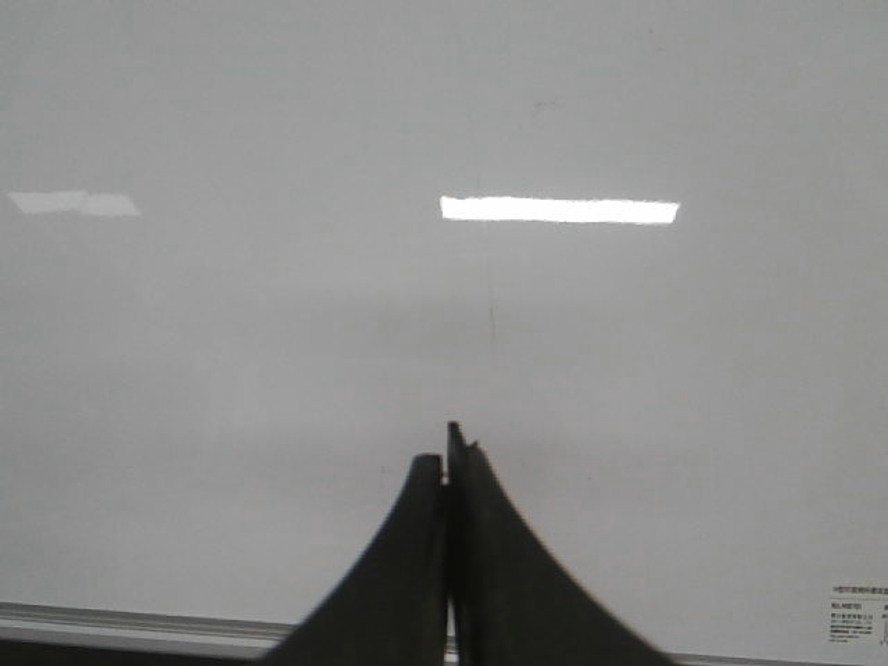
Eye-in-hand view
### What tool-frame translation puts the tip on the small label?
Right by 0.181 m / down by 0.160 m / forward by 0.145 m.

